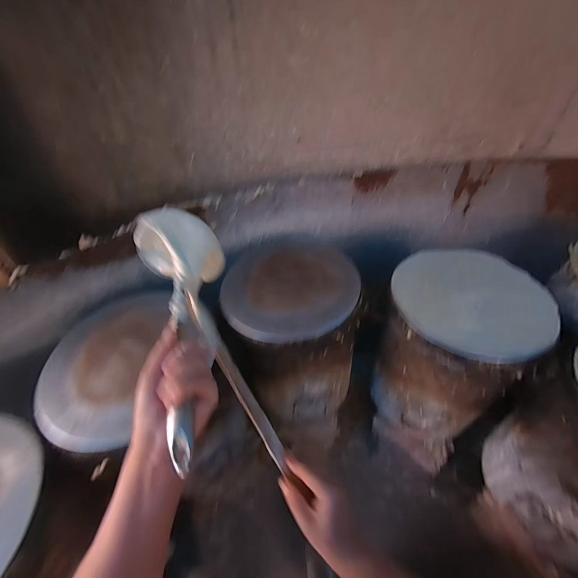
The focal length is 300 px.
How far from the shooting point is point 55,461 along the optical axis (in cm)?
53.2

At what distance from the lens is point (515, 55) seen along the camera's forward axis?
2.608ft

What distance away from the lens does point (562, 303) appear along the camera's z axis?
87.0cm

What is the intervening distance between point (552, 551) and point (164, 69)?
1.652 metres

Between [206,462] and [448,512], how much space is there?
0.982 m

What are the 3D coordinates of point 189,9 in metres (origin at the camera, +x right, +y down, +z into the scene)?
(-0.258, -0.722, 0.768)

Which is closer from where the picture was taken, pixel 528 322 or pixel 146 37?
pixel 528 322

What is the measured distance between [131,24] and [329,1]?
527 mm

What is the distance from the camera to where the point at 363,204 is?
1.046m

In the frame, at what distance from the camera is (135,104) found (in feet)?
3.002

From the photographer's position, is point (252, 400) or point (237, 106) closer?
point (252, 400)

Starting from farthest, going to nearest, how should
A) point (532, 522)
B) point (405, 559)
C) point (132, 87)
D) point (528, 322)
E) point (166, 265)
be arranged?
point (405, 559) > point (132, 87) > point (532, 522) > point (528, 322) > point (166, 265)

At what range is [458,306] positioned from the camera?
28.73 inches

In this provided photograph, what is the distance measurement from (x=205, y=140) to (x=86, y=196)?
516 mm

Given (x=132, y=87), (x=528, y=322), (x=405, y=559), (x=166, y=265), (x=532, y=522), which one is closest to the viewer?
(x=166, y=265)

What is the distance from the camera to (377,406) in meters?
1.056

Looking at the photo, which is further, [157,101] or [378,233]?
[378,233]

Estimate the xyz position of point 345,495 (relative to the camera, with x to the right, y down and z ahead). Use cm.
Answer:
(23.1, 84.3, 121.1)

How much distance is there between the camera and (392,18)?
30.23 inches

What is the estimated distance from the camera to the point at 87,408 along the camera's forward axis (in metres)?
0.600

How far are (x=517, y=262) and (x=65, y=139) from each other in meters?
1.691

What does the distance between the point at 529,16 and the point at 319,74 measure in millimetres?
525

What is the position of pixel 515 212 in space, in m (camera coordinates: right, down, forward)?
(0.835, -0.282, 1.095)
